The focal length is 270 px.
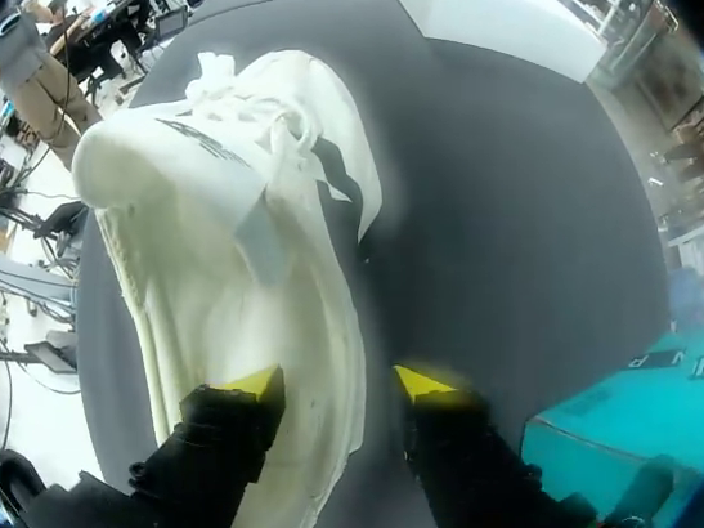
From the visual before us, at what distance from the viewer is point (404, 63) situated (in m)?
0.219

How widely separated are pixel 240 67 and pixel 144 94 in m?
0.147

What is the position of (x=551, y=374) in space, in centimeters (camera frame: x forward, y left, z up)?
(15.2, -15.2, -8.2)

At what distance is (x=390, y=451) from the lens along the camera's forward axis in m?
0.143

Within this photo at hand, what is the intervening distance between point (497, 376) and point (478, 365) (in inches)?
0.74

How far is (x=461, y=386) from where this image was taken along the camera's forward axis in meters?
0.152

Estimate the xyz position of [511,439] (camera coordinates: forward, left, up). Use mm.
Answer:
(141, -118, -126)

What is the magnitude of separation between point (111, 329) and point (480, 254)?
298 mm

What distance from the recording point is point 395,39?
0.232 meters

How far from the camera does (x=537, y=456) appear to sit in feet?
0.390

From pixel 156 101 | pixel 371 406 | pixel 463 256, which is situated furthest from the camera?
pixel 156 101

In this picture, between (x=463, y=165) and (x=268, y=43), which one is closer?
(x=463, y=165)

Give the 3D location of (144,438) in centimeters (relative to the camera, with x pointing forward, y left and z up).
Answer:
(13.7, 16.7, -14.2)

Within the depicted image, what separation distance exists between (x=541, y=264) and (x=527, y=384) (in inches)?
3.52

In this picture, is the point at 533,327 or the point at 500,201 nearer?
the point at 533,327

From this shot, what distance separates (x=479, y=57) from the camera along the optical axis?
230 mm

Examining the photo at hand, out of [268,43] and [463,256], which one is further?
[268,43]

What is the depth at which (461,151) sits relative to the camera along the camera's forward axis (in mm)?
192

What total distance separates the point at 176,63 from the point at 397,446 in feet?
1.583

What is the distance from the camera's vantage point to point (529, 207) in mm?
182

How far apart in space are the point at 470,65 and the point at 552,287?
9.80 inches

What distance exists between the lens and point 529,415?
145 millimetres

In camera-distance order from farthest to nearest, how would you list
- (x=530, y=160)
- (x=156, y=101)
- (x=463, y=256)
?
(x=156, y=101)
(x=530, y=160)
(x=463, y=256)
